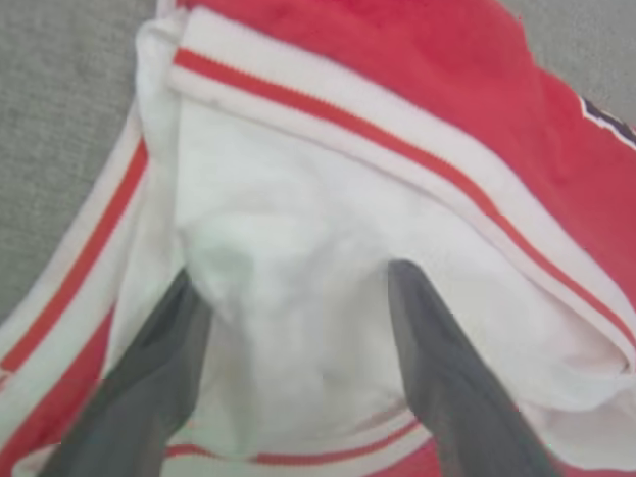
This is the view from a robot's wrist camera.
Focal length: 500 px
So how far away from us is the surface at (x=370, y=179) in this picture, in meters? 0.121
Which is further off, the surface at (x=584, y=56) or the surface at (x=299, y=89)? surface at (x=584, y=56)
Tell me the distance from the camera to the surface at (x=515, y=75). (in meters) 0.148
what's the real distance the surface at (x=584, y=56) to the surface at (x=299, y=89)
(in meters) 0.161
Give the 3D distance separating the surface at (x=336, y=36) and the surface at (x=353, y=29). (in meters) 0.006
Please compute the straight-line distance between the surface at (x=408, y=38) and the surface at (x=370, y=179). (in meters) 0.040
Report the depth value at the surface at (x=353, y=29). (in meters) 0.120
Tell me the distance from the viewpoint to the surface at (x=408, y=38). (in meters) 0.130
